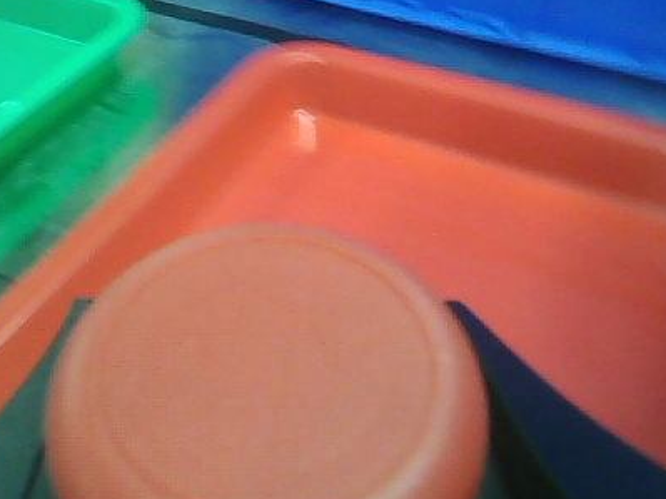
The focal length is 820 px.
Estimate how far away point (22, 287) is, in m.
0.304
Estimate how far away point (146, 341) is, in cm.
8.5
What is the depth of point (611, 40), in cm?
44.3
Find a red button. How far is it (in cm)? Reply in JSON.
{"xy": [269, 403], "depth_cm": 7.9}
